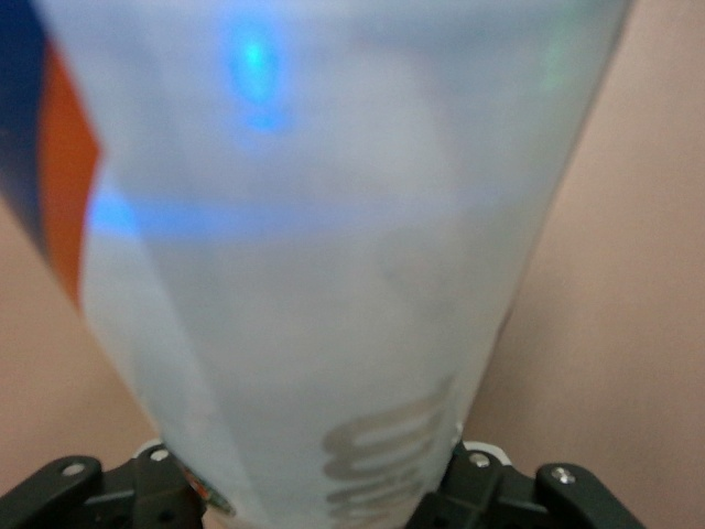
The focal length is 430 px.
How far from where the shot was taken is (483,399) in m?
0.236

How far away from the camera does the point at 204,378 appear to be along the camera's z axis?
7.8 centimetres

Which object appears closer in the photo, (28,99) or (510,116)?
(28,99)

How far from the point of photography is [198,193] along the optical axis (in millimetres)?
83

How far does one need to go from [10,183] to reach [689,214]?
43.0 cm

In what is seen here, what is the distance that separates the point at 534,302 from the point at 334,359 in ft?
0.783

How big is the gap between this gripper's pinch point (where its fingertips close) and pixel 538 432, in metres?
0.123

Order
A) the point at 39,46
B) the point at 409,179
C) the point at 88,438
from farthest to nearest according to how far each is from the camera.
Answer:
the point at 88,438, the point at 409,179, the point at 39,46

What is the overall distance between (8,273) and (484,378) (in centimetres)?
33.3

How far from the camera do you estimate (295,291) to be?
0.271 feet

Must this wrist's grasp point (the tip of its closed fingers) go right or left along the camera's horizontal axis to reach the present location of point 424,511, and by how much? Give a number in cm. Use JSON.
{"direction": "right", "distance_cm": 2.4}

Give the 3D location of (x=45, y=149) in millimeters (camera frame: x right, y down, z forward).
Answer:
(-58, -22, 79)

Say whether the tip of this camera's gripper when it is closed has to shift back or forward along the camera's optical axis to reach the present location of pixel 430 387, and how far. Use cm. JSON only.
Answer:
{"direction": "back", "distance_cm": 7.6}

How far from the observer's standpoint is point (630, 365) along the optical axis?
250 mm

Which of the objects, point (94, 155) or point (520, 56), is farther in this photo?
point (520, 56)

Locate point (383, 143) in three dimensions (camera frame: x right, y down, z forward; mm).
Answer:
(6, -26, 89)

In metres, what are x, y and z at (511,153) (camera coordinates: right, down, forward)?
(0.046, -0.034, 0.127)

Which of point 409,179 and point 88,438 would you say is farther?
point 88,438

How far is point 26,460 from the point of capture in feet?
0.701

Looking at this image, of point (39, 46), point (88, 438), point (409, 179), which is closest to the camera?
point (39, 46)

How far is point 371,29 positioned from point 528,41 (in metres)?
0.046

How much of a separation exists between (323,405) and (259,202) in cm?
4.1

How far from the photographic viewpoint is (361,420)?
7.3 centimetres

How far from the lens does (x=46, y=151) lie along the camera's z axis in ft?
0.261

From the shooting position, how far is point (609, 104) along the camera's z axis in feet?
1.583

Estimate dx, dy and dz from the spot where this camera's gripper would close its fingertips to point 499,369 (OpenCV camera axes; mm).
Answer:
(94, -4, 84)
